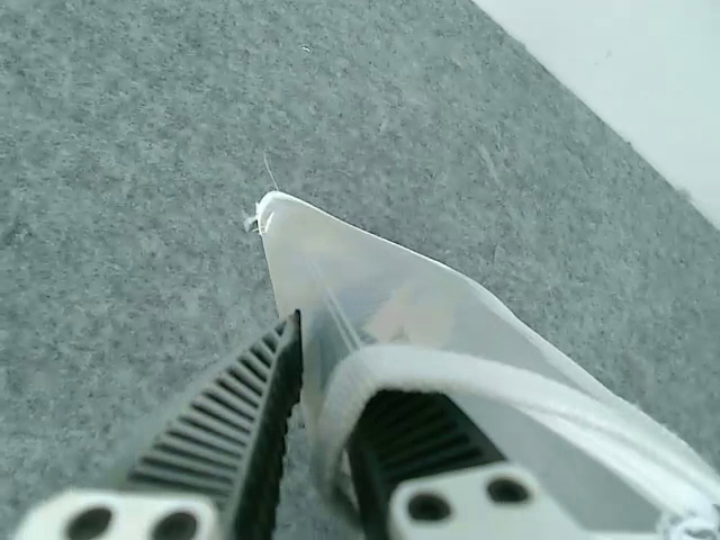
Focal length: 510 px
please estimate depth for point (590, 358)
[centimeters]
35.4
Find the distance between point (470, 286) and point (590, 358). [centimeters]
10.6
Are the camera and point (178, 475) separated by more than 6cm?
yes
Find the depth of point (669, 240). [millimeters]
419
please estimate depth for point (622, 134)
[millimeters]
435
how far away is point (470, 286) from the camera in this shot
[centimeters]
32.6
